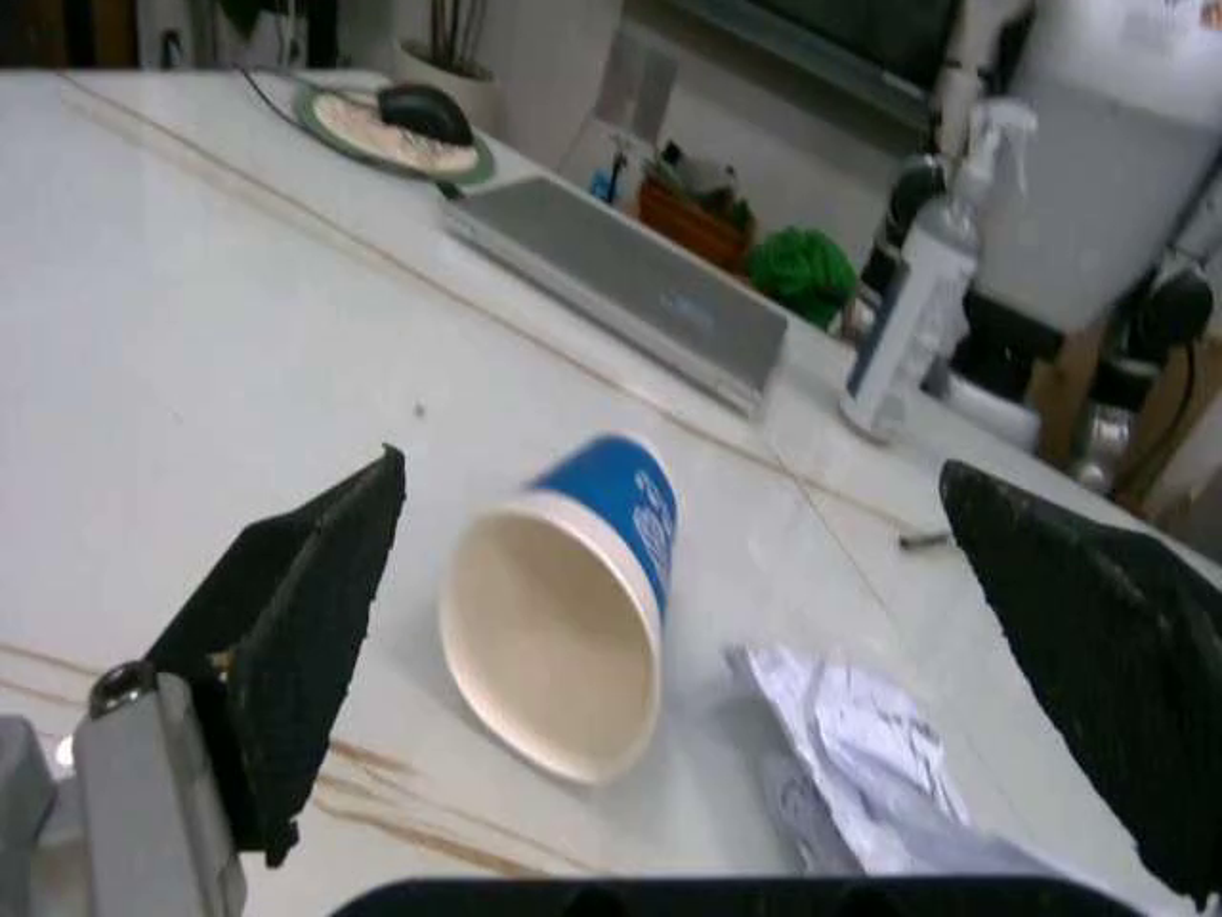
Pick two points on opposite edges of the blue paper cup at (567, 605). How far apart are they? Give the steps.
Physical size ≈ 8.3 cm
Edge pixels: (442, 594), (663, 614)
Size in the image = √((663 - 442)² + (614 - 594)²) = 222 px
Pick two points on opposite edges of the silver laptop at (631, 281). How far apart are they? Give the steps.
Physical size ≈ 29.7 cm
Edge pixels: (488, 193), (773, 368)
Size in the image = √((773 - 488)² + (368 - 193)²) = 334 px
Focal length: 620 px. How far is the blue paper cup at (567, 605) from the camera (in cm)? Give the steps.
Depth = focal length · physical size / size in the image = 620 · 8.3 / 222 = 23.2 cm
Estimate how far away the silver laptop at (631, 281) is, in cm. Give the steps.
Depth = focal length · physical size / size in the image = 620 · 29.7 / 334 = 55.1 cm
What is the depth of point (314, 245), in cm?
46.8
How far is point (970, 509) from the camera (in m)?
0.11
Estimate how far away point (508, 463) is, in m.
0.37
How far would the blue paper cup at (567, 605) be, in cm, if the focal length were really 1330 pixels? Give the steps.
Depth = focal length · physical size / size in the image = 1330 · 8.3 / 222 = 49.7 cm
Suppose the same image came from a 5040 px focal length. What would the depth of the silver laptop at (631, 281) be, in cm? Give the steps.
Depth = focal length · physical size / size in the image = 5040 · 29.7 / 334 = 448.2 cm
